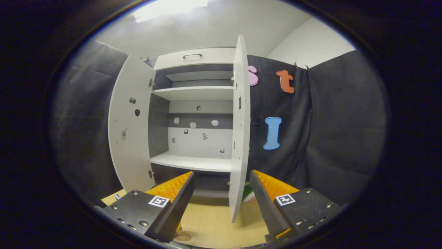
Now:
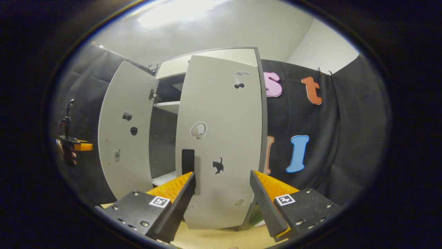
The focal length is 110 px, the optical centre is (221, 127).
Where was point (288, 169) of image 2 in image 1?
[265, 146]
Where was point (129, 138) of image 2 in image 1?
[133, 119]
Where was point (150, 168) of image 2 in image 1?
[149, 148]
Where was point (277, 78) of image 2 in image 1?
[254, 70]
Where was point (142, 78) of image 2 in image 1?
[144, 69]
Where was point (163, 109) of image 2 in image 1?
[157, 95]
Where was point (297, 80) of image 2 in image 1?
[273, 72]
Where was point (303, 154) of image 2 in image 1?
[277, 134]
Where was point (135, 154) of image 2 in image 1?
[137, 133]
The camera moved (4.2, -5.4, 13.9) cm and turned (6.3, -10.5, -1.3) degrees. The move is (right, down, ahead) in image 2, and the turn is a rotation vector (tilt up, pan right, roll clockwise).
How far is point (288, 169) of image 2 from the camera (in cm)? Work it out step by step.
In image 1: (265, 146)
Lens distortion: too large to triangulate
Depth: about 63.3 cm
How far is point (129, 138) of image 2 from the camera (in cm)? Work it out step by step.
In image 1: (133, 119)
Lens distortion: too large to triangulate
Depth: about 32.8 cm
